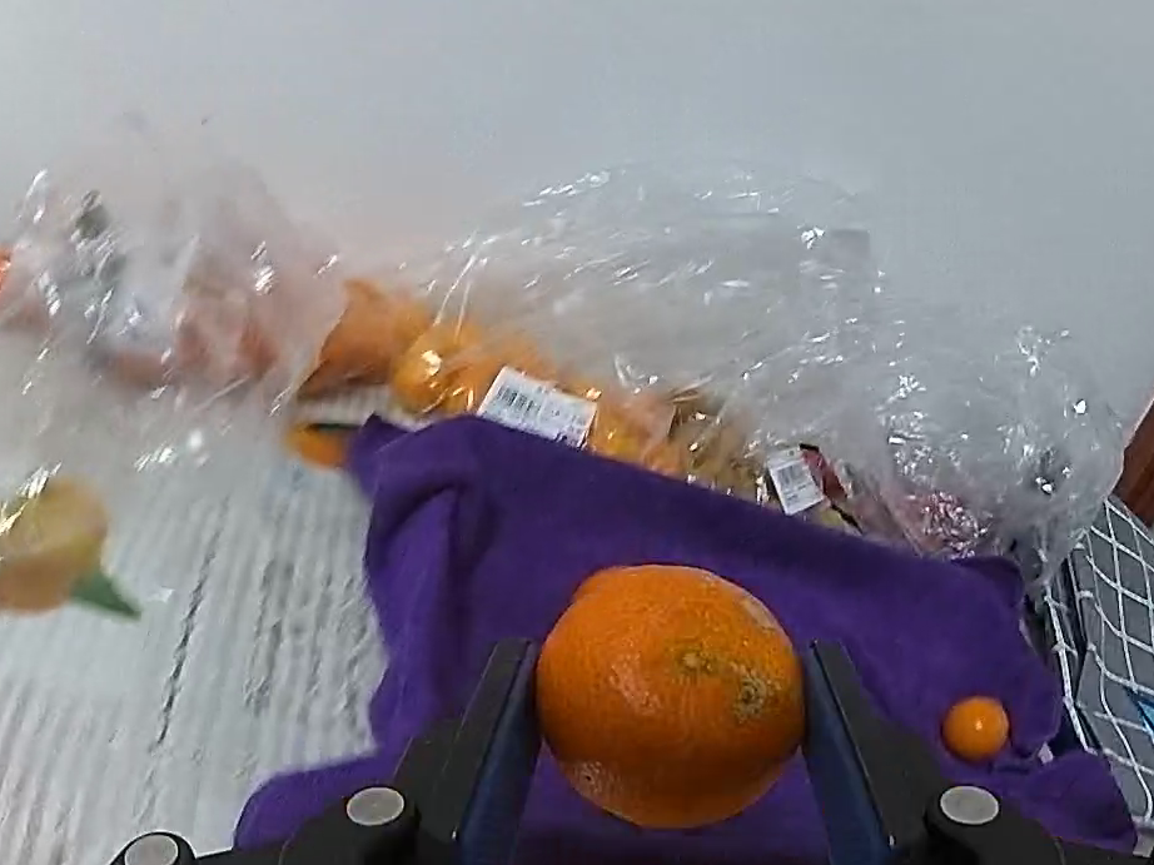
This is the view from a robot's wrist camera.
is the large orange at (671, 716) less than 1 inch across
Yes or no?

No

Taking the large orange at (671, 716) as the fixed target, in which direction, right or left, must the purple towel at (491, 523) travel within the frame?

Right

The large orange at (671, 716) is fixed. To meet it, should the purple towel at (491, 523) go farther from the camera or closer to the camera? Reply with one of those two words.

Closer

